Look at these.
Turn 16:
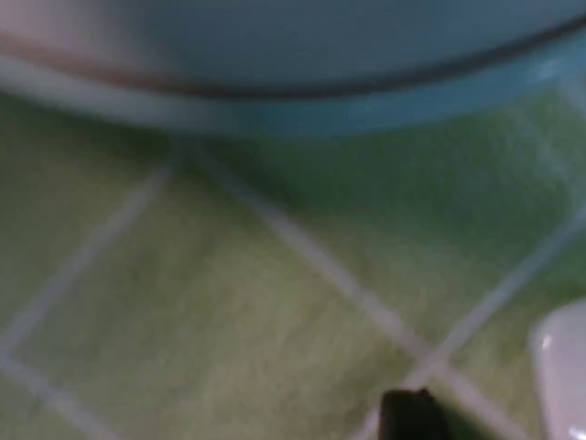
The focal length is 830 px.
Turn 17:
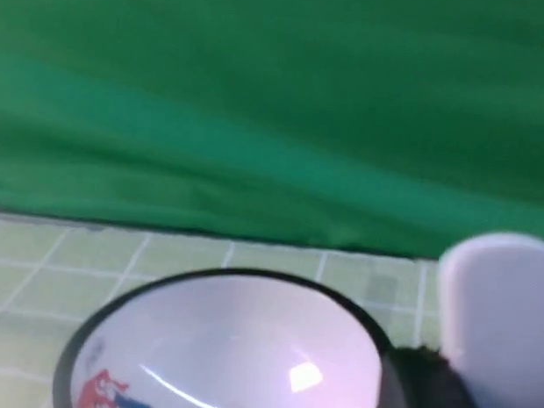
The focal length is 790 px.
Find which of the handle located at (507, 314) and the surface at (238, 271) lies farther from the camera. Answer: The surface at (238, 271)
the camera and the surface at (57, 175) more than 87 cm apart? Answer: No
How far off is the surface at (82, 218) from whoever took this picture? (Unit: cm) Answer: 44.5 cm
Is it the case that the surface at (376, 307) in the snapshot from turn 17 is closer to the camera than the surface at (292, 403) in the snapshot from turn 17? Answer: No
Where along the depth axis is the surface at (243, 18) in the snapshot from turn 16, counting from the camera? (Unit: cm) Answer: 9.3 cm
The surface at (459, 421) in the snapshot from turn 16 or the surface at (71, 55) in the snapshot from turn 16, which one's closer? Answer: The surface at (71, 55) in the snapshot from turn 16
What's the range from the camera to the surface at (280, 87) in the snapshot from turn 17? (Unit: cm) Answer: 39.7 cm
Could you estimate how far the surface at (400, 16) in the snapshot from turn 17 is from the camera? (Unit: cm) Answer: 36.7 cm
